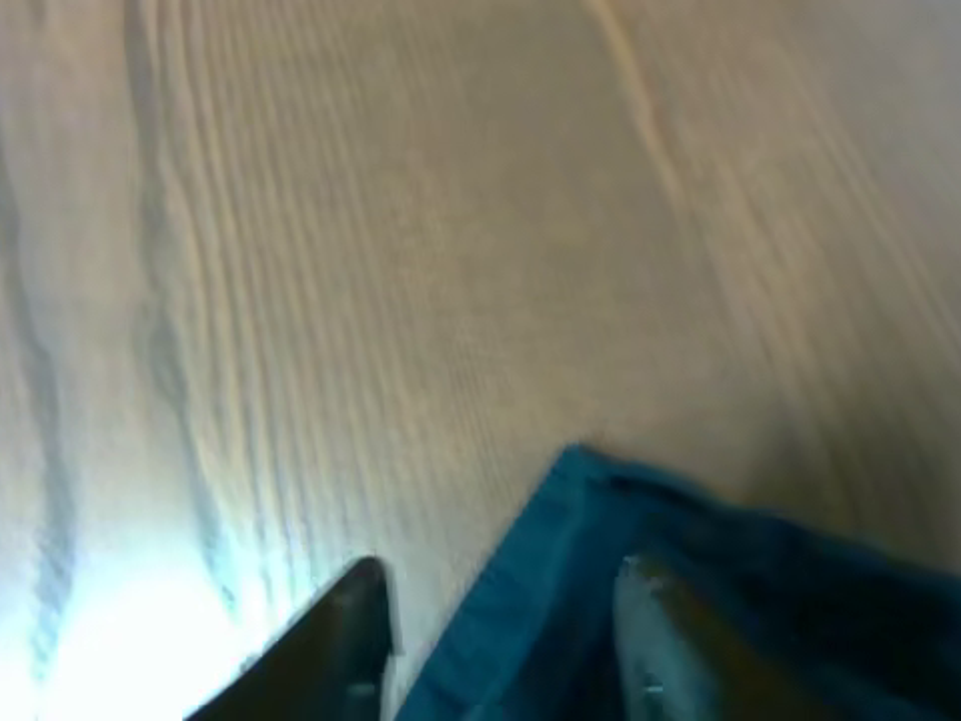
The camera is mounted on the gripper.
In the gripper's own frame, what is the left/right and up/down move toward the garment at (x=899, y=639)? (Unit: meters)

right by 0.126, down by 0.098

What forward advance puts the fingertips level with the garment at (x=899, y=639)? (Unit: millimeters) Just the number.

75

